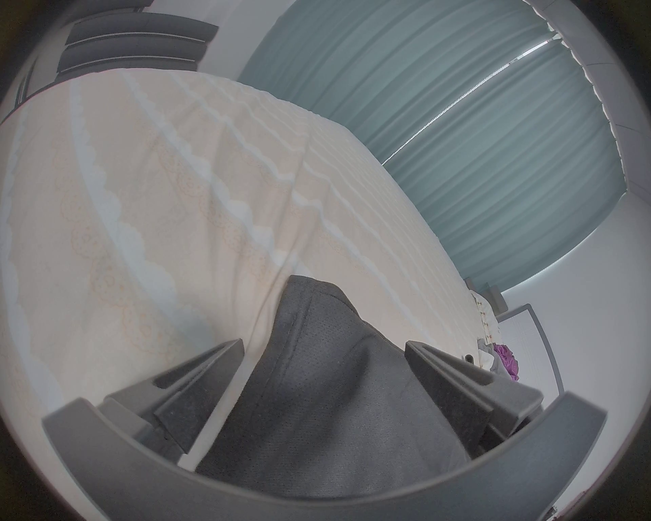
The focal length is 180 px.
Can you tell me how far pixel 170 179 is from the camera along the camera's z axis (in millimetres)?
86

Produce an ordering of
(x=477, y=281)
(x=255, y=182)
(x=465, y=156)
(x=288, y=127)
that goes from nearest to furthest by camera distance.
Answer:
(x=255, y=182) → (x=288, y=127) → (x=465, y=156) → (x=477, y=281)

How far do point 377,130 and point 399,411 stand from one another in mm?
1466

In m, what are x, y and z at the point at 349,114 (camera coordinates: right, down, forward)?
(0.178, -1.081, 1.066)

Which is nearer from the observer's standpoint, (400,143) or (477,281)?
(400,143)

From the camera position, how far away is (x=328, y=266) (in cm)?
14.7

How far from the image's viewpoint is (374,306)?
6.47 inches

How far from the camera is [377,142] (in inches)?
43.87

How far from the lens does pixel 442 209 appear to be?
118.5cm

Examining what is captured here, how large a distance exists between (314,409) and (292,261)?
0.092 metres

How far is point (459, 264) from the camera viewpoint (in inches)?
53.66

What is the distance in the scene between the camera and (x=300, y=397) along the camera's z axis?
7.2cm

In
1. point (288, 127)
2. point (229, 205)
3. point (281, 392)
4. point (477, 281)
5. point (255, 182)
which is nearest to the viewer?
point (281, 392)

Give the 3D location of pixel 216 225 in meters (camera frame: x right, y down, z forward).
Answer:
(-0.067, -0.022, 0.097)

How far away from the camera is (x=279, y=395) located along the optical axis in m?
0.066

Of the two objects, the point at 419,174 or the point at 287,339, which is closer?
the point at 287,339

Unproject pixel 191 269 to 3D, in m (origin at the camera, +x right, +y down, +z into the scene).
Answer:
(-0.068, 0.005, 0.076)

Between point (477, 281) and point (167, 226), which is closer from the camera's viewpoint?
point (167, 226)

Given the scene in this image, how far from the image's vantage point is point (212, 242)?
0.298 ft

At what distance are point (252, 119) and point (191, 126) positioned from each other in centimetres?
11.4

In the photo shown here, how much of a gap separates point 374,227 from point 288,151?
0.561ft

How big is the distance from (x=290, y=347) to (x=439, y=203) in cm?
149.5

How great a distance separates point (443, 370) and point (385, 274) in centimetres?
16.3
